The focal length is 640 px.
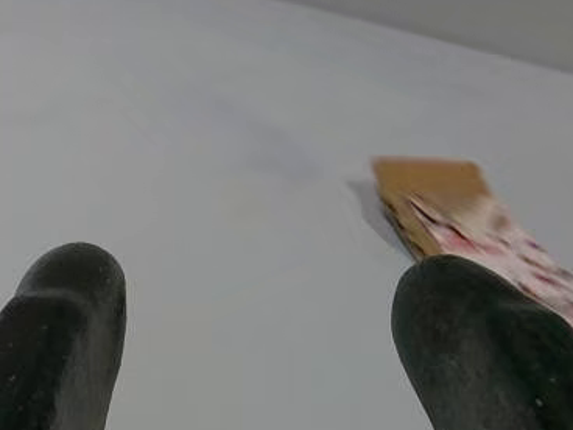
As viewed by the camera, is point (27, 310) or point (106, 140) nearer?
point (27, 310)

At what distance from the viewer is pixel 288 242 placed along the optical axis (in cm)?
27.4

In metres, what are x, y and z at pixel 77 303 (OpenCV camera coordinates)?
(-0.026, 0.011, 0.076)

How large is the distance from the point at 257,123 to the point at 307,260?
5.45 inches

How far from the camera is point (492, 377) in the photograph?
77 mm

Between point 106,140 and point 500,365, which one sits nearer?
point 500,365

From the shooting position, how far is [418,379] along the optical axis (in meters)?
0.10

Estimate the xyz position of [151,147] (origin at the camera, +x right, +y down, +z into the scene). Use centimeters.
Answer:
(-6.7, -3.4, 31.4)

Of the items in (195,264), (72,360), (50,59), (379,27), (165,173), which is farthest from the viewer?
(379,27)

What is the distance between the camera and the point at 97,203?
256 millimetres

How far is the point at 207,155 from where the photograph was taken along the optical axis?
0.33 m

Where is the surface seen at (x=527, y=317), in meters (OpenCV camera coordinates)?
(0.029, 0.013, 0.081)

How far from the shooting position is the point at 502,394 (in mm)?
75

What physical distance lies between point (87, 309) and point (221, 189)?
22.3 cm

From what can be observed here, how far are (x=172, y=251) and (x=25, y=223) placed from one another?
56 millimetres

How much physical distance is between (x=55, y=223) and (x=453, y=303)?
0.18 metres

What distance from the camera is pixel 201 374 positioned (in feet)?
0.63

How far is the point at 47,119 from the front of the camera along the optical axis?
31.0 centimetres

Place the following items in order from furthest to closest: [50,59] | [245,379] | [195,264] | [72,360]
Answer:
1. [50,59]
2. [195,264]
3. [245,379]
4. [72,360]

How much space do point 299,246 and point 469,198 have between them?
0.354ft

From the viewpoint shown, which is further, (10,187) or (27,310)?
(10,187)

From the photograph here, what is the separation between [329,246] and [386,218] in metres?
0.05

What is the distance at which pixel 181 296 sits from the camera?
0.725 feet
